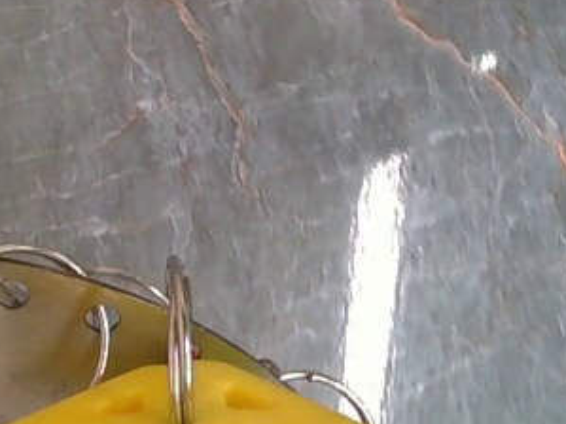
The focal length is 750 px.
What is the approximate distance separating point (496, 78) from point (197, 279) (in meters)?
0.107

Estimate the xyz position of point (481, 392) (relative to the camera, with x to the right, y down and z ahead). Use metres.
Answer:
(0.051, 0.047, 0.210)

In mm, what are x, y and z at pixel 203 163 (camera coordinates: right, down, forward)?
(-21, -13, 198)

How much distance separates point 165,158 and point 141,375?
4.47 inches

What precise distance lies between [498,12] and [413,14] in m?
0.028

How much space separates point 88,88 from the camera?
192 millimetres

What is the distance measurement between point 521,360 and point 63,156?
0.438 ft

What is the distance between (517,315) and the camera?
217 mm

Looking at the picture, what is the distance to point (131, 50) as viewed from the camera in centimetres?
19.7

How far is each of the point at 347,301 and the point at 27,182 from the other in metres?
0.089

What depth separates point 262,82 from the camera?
206 millimetres

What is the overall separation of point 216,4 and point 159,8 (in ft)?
0.054

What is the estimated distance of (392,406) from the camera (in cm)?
20.3

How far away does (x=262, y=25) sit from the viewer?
0.209 m

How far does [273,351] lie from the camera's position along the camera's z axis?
0.196 metres

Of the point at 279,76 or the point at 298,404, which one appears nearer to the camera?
the point at 298,404

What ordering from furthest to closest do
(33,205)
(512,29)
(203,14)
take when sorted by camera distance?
(512,29) > (203,14) > (33,205)

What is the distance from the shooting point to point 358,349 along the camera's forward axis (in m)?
0.202

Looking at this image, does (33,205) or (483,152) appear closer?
(33,205)

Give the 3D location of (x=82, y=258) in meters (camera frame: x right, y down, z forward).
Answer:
(-0.051, 0.012, 0.186)

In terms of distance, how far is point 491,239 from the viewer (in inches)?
8.58

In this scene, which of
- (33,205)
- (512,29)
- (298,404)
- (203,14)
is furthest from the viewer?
(512,29)

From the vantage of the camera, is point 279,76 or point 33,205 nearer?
point 33,205
